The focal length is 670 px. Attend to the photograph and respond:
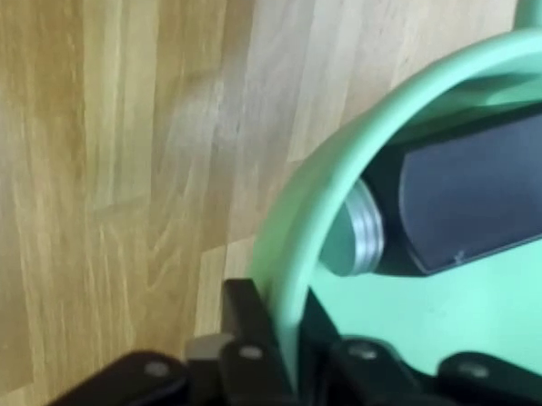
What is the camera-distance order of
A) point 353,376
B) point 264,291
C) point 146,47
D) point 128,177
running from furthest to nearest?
point 128,177
point 146,47
point 264,291
point 353,376

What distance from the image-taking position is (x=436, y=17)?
11.99 inches

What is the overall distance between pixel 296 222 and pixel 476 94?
6.6 centimetres

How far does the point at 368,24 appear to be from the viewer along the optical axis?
281 mm

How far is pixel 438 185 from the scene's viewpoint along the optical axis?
16.8cm

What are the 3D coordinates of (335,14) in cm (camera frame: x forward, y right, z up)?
(26.5, 2.3, 7.1)

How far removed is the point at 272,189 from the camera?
0.29 metres

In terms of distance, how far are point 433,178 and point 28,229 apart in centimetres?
13.4

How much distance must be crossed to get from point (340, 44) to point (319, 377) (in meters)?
0.17

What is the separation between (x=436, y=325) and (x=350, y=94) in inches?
4.58

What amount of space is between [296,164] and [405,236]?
5.19 inches

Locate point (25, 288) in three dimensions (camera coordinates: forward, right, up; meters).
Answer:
(0.234, -0.090, -0.031)

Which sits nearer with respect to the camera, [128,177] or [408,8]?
[128,177]

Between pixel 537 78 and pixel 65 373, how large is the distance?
0.20m

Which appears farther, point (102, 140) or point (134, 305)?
point (134, 305)

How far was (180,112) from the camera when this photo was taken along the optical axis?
24.1cm

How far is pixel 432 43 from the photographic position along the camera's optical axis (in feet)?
1.02

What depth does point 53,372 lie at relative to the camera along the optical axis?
26.5 cm

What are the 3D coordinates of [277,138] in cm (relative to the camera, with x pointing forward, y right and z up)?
(28.1, 0.2, 2.6)

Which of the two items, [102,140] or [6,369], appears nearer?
[102,140]

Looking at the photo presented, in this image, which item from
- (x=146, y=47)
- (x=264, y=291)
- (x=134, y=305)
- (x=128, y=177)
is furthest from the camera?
(x=134, y=305)

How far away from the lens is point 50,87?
20.3 cm

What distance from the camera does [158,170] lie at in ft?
0.81
